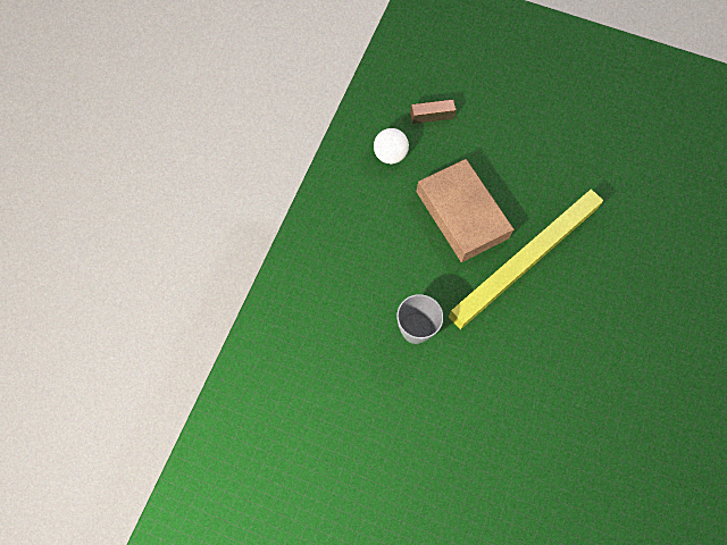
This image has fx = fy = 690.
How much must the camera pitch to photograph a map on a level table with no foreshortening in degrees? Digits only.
22

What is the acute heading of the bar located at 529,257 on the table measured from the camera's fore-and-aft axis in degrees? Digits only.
46

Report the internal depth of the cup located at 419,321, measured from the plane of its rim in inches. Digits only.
1.7

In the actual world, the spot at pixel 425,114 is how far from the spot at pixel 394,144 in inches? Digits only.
2.9

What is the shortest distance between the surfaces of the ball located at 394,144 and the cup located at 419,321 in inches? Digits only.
7.3

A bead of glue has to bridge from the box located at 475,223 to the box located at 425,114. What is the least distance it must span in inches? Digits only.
2.9

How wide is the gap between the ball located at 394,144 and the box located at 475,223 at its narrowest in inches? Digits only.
1.5

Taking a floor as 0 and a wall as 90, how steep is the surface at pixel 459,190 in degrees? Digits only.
0

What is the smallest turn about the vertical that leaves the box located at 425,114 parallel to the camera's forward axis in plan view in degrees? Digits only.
78

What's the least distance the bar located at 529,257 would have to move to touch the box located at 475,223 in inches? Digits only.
0.9

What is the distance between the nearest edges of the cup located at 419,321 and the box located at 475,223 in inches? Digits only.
3.1

